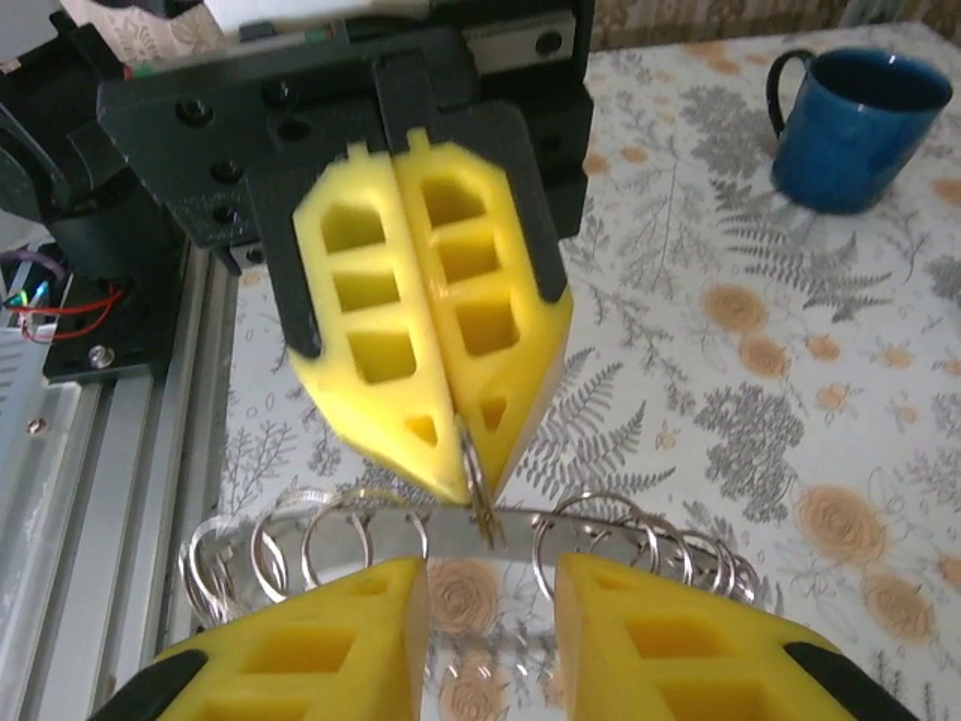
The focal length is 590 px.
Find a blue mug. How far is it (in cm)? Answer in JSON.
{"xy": [892, 86], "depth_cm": 41.6}
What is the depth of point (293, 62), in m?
0.113
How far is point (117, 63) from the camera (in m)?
0.309
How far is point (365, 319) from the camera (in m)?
0.100
